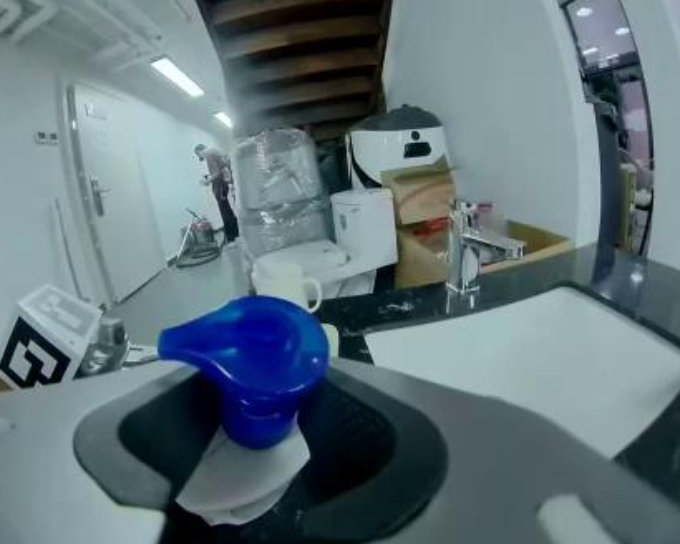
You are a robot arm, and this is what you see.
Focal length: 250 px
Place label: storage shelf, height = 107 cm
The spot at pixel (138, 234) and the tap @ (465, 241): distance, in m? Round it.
roughly 2.7 metres
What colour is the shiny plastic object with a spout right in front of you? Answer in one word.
Blue
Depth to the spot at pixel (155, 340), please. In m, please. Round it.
roughly 1.2 metres
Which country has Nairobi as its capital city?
Kenya
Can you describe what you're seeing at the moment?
I see a blue plastic object with a spout near a sink with a metal tap, with a mug, boxes and wrapped items behind it, wooden stairs overhead, and a person standing down a corridor.
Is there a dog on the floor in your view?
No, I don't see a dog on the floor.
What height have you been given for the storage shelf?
107 cm
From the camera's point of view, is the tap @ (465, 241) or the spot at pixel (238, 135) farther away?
the spot at pixel (238, 135)
